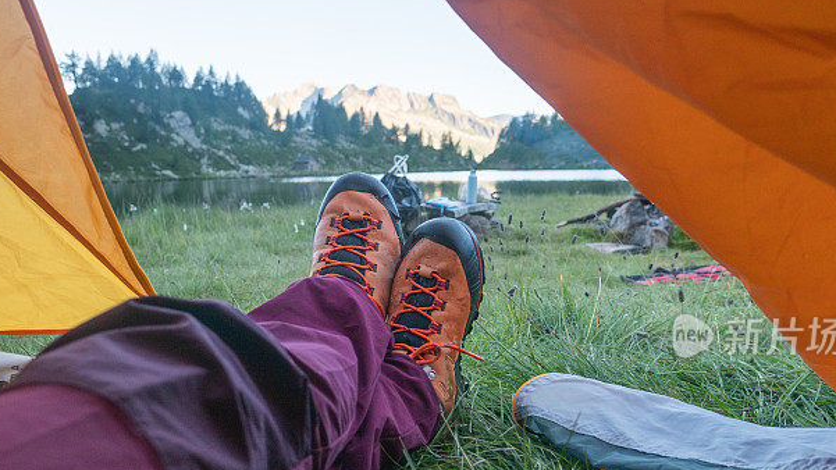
depth reading for the hiking boot at pixel 437,302 = 85.7 centimetres.
distance from camera to the boot laces at pixel 423,320 = 83.5 centimetres.
measured depth of the point at 132,410 = 45.3 centimetres.
distance from camera to the point at 56,384 = 45.3 centimetres.
